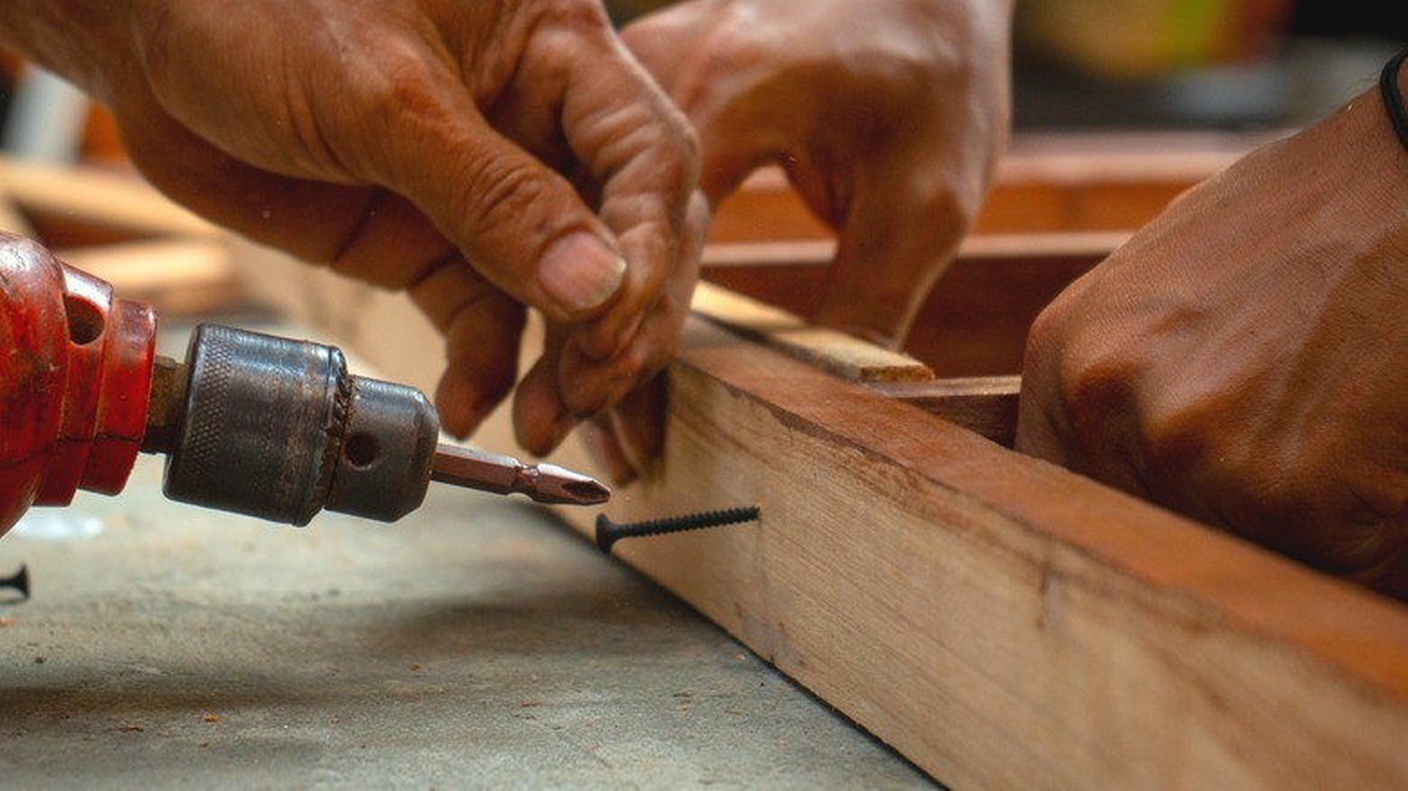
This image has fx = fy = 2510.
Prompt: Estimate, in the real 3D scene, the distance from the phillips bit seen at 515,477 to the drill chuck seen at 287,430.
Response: 2.4 in

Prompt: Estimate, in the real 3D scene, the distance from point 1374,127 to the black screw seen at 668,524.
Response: 7.5 in

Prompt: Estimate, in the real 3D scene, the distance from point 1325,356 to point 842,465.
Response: 4.2 in

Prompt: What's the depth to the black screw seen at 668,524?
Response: 24.0 in

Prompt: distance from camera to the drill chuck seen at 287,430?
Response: 21.6 in

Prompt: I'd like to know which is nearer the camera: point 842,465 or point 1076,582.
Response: point 1076,582

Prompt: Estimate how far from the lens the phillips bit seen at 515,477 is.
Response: 23.0 in

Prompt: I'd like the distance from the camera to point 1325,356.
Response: 20.7 in

